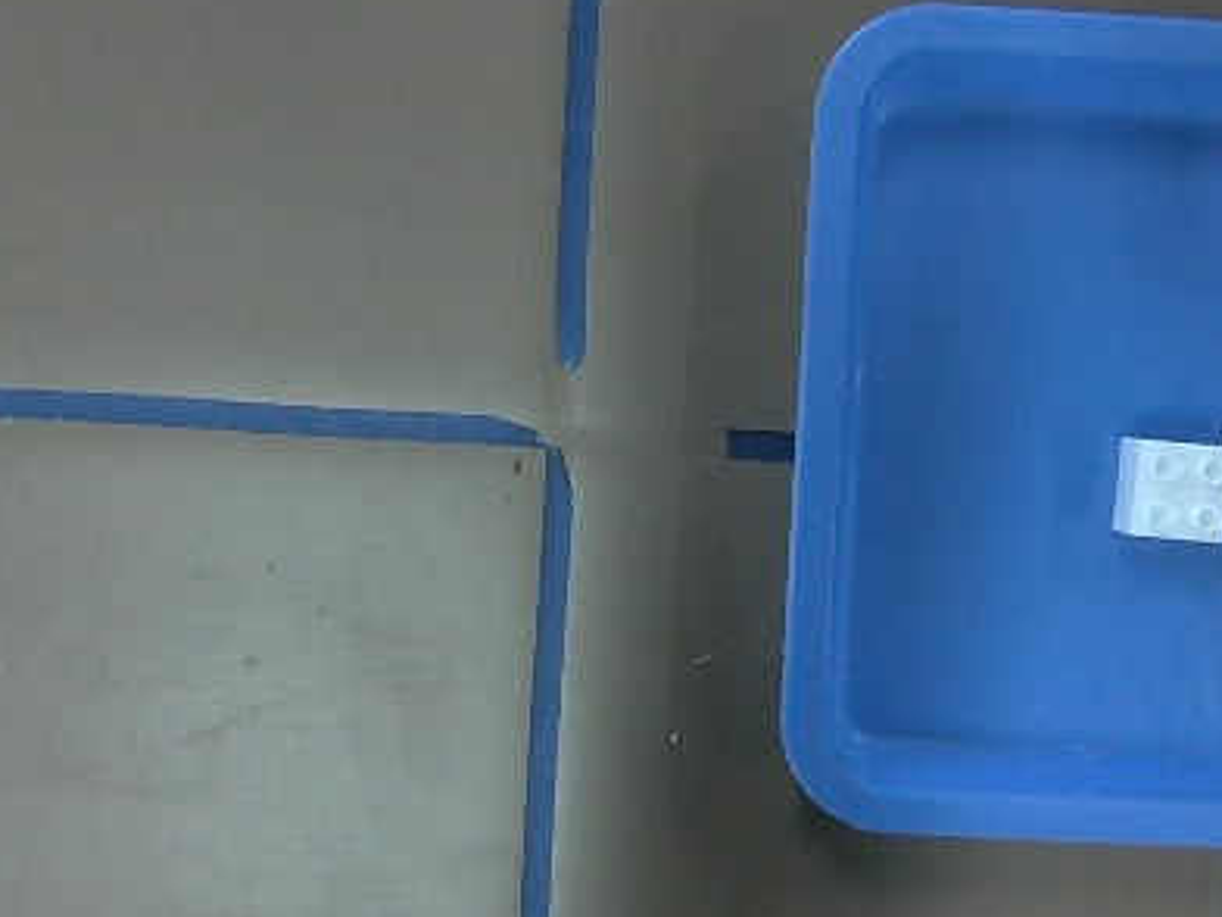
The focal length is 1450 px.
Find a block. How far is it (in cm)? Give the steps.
Location: (1176, 488)
Edge pixels: (1169, 536), (1178, 443)
Size in pixels = sqrt((1178 - 1169)^2 + (536 - 443)^2) = 93 px
True size: about 3.1 cm
Distance from the camera = focal length * true size / size in pixels = 1450 * 3.1 / 93 = 48.3 cm
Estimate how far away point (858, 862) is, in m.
0.51
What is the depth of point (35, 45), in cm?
48.1
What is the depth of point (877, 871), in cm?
50.6
